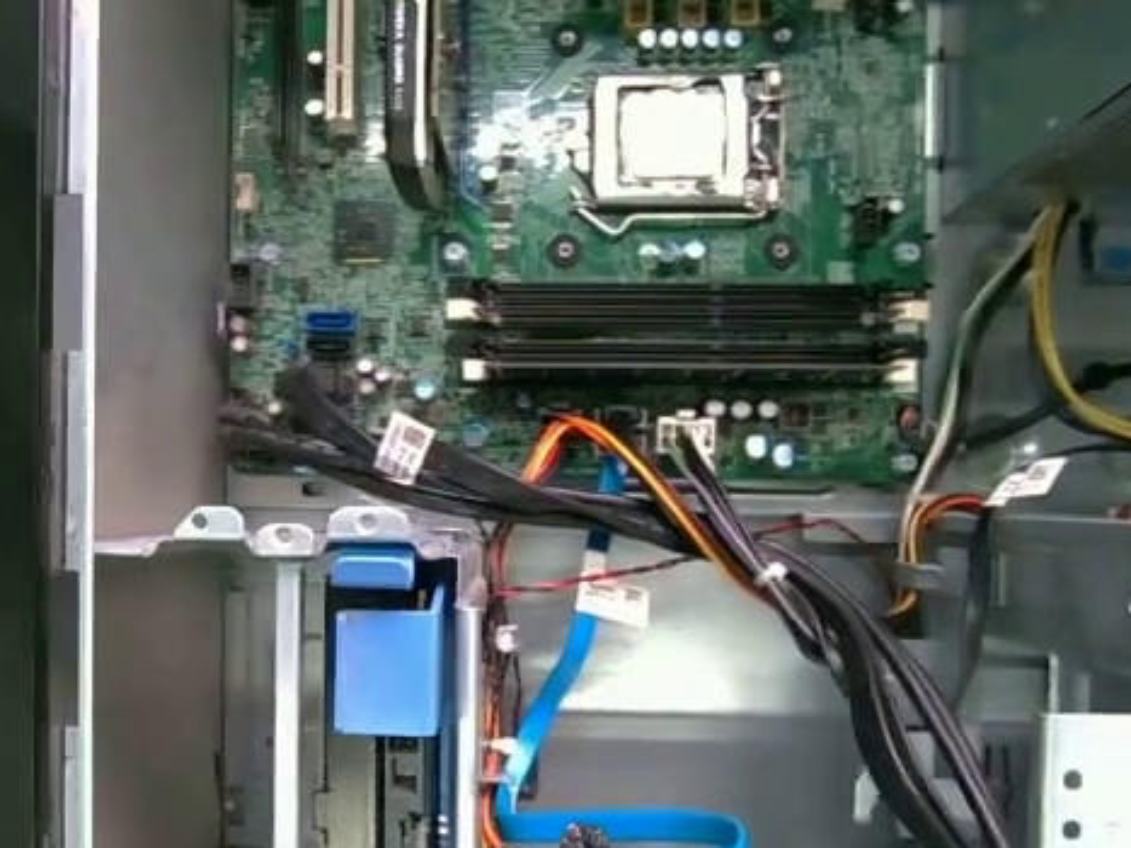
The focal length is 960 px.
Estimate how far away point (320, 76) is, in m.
0.335
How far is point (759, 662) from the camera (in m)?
0.353
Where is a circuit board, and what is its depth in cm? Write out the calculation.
Position in the image: (781, 30)
Edge pixels: (236, 203), (923, 203)
Span in the image = 923 - 236 = 687 px
Actual span ≈ 23.9 cm
Depth = focal length * actual span / span in the image = 960 * 23.9 / 687 = 33.4 cm
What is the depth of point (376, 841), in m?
0.207
